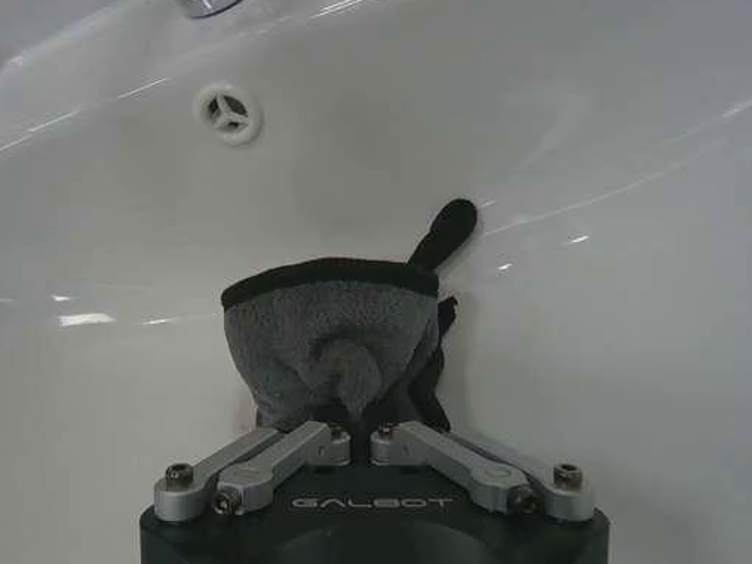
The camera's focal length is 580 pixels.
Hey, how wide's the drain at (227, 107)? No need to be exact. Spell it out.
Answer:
One inch.
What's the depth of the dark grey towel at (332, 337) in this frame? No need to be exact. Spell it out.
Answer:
Seven inches.
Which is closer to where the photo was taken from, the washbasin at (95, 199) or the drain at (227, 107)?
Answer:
The drain.
